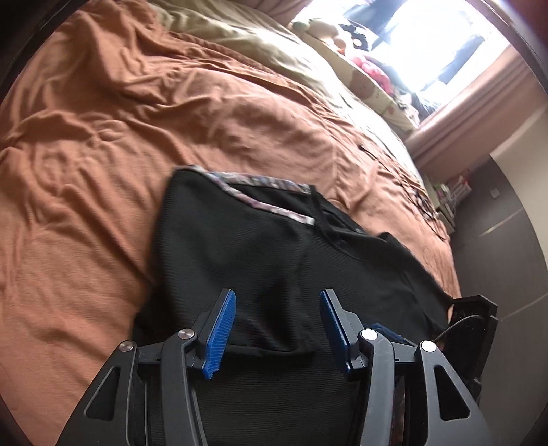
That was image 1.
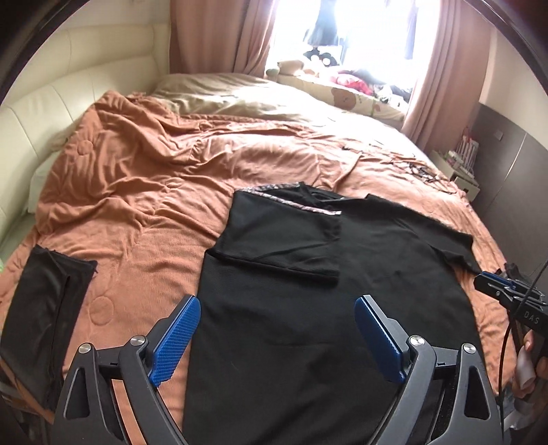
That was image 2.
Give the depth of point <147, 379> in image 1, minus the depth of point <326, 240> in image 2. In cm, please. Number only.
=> -34.7
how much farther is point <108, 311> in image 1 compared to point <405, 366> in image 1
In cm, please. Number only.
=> 7.0
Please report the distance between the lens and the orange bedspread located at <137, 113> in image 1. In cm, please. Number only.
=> 22.7
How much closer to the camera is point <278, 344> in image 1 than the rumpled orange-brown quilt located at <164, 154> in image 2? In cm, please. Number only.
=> 29.9
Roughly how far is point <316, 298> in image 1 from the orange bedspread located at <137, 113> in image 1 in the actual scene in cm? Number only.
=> 36.9
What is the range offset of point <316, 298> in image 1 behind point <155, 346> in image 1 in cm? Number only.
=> 17.7
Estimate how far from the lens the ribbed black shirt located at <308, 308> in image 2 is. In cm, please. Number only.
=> 30.2
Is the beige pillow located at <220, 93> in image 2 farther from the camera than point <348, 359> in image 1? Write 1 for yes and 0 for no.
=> 1
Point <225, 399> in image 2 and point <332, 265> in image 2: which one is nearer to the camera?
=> point <225, 399> in image 2
